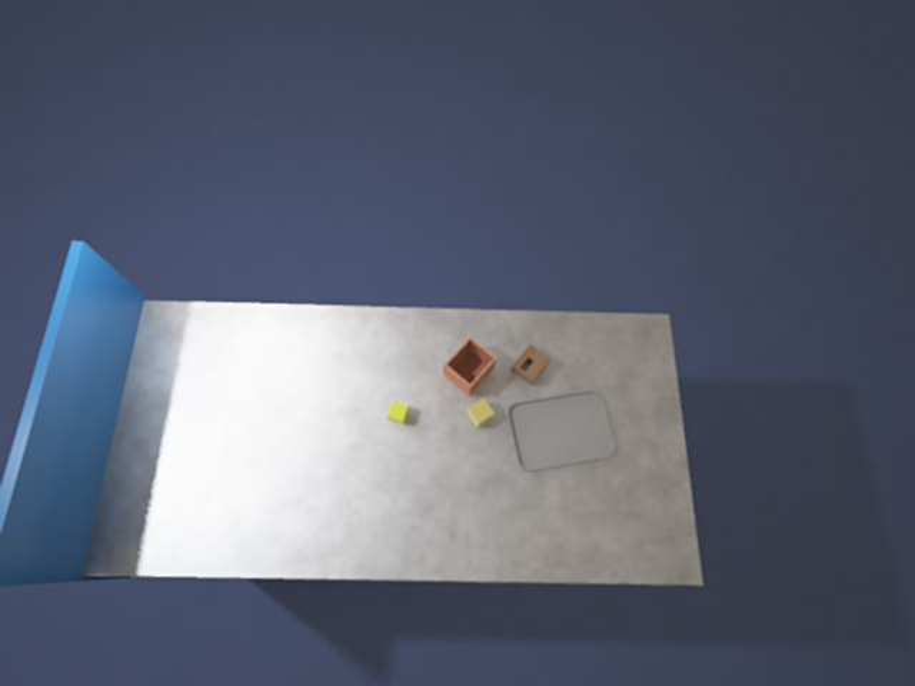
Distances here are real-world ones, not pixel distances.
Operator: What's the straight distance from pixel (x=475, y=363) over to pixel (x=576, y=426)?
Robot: 25 centimetres
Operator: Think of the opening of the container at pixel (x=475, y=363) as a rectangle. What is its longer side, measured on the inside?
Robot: 7 centimetres
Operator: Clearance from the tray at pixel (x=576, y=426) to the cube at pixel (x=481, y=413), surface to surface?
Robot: 3 centimetres
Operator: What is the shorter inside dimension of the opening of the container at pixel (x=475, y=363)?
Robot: 6 centimetres
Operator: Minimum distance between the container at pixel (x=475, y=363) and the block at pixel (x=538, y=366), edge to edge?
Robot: 4 centimetres
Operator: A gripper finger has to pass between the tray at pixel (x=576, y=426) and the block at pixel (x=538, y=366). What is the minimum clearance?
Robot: 3 centimetres
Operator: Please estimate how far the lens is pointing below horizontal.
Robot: 69°
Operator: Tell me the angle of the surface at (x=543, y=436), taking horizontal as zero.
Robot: 0°
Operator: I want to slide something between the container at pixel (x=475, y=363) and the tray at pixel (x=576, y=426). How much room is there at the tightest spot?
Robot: 8 centimetres
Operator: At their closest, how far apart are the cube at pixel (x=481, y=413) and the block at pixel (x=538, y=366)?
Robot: 9 centimetres
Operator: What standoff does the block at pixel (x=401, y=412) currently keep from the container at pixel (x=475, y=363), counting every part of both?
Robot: 10 centimetres
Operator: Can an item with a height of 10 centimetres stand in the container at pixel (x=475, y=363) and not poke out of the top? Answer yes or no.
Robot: no
